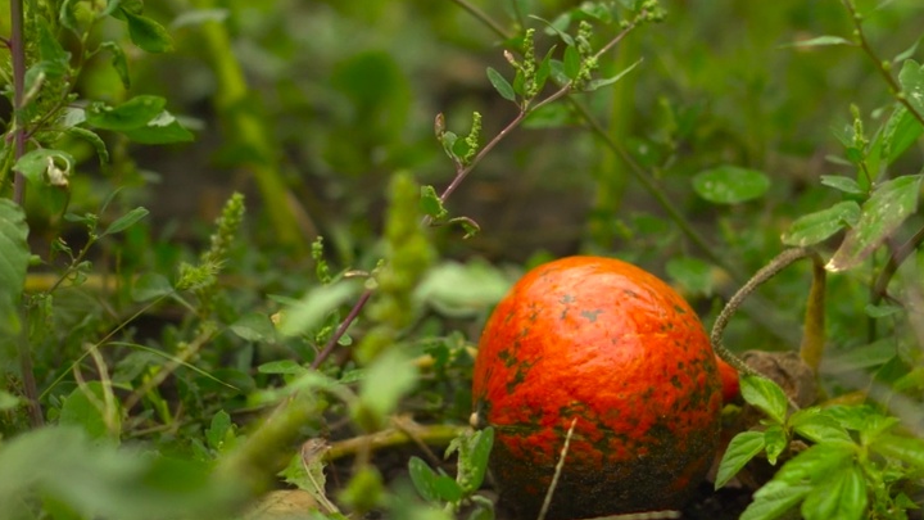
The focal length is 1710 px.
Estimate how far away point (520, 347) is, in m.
1.003
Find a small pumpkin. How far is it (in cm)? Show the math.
Pixel: (598, 392)
Edges: (569, 257), (621, 511)
Size in the image = sqrt((621 - 569)**2 + (511 - 257)**2) = 259 px
True size ~ 15.0 cm
Distance from the camera = focal length * true size / size in the image = 1710 * 15.0 / 259 = 99.0 cm
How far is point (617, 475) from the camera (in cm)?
98.3
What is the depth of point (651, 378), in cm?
98.3
